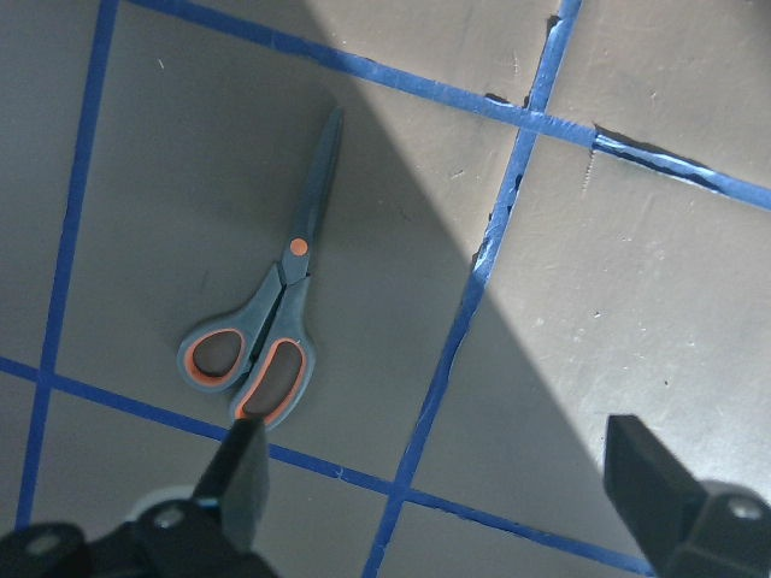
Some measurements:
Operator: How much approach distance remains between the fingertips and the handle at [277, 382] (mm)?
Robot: 172 millimetres
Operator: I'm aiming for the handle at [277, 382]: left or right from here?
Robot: left
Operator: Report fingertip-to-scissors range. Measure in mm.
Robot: 199 millimetres
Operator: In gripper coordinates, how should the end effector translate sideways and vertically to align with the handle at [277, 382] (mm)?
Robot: 86 millimetres to the left, then 56 millimetres down
